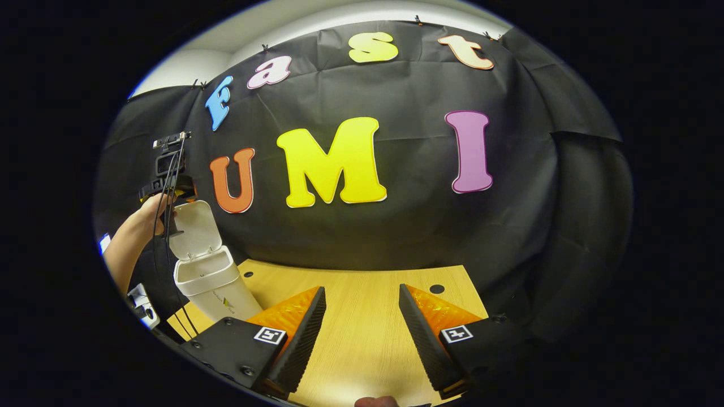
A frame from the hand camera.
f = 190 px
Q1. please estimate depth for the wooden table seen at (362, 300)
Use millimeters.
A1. 542 mm

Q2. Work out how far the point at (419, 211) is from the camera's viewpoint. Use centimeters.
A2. 54.8 cm

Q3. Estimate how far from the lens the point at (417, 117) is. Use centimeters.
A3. 46.7 cm

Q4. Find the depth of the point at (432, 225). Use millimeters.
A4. 565 mm

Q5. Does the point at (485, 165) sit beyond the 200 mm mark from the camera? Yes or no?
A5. yes

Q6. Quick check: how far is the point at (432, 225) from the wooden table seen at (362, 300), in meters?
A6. 0.370 m

